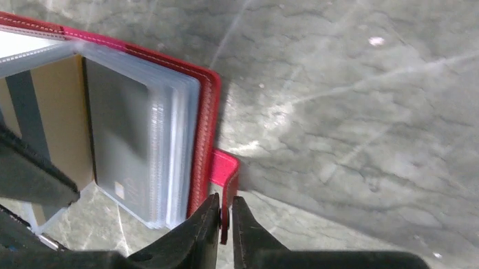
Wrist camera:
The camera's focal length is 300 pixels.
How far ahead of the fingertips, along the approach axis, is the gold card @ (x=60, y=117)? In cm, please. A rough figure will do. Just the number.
4
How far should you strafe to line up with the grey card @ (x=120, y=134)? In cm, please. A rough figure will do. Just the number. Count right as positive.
-6
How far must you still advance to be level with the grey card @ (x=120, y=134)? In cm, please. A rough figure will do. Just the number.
4
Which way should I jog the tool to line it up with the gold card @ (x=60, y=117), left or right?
left
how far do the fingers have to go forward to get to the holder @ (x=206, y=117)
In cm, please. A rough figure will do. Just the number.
3
